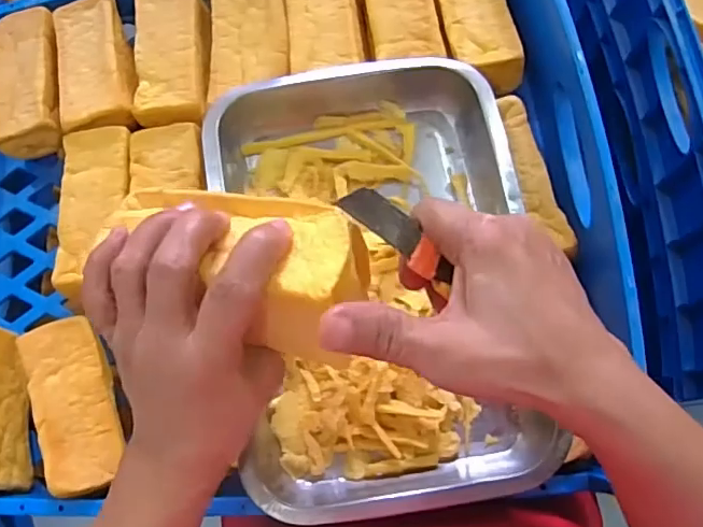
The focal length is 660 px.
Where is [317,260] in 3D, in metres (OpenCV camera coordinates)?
(-0.015, -0.001, 0.295)

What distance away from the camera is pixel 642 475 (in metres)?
0.29

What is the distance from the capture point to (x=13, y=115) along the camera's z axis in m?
0.52

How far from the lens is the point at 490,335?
27.9cm

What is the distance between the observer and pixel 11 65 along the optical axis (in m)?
0.53

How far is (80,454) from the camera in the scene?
445 mm

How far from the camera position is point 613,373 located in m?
0.28

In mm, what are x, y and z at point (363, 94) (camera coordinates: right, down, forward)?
(12, -137, 527)

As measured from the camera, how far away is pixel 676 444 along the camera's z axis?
282mm

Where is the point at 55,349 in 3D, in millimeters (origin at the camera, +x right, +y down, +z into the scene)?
(-229, 64, 476)

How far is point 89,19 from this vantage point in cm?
53.8

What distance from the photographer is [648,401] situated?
0.28 m
